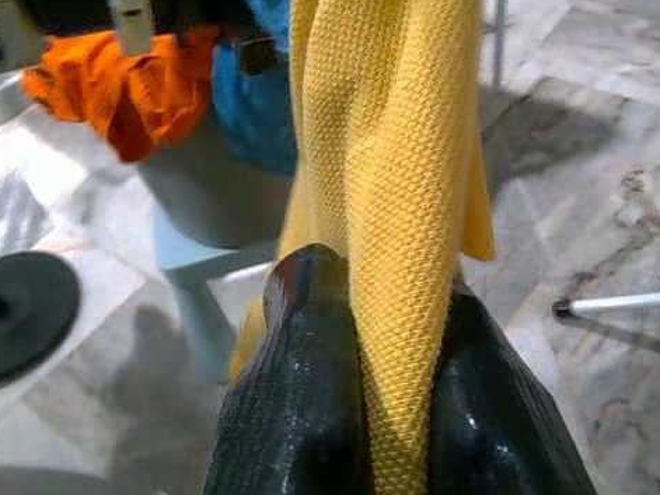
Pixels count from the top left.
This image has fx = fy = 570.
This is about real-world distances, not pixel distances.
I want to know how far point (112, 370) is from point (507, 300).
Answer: Looks like 0.687 m.
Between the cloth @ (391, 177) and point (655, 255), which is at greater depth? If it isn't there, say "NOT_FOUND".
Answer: My answer is point (655, 255).
